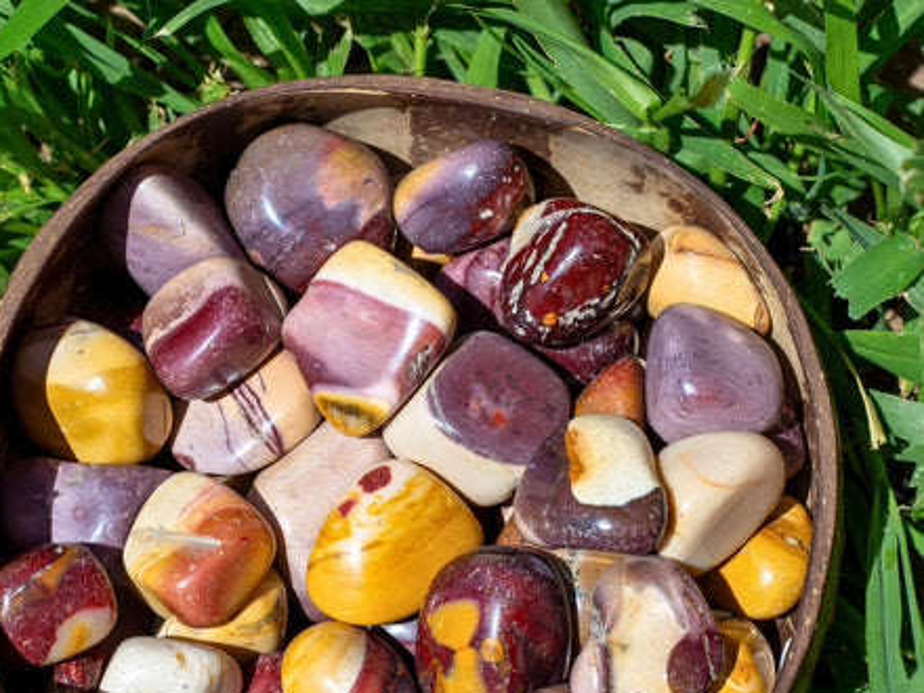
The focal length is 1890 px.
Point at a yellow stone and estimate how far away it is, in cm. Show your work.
Pixel: (387, 544)
Edge pixels: (322, 610), (448, 488)
Apparent size = √((448 − 322)² + (610 − 488)²) = 175 px
Real size ≈ 2.6 cm
Distance from the camera = focal length × real size ÷ apparent size = 1890 × 2.6 ÷ 175 = 28.1 cm
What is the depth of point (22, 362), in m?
0.280
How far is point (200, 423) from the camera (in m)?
0.290
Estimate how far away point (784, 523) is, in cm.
27.7
